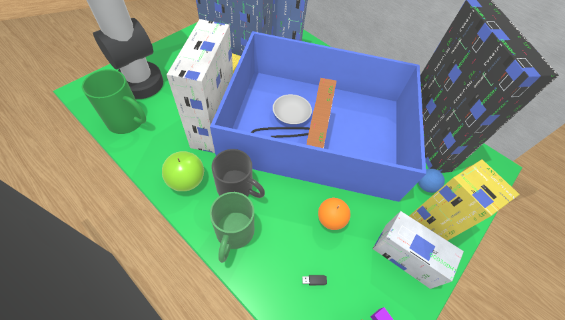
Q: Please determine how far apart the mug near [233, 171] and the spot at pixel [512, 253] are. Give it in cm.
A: 162.8
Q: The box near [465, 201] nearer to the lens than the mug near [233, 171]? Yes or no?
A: Yes
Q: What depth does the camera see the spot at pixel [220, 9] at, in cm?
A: 73.6
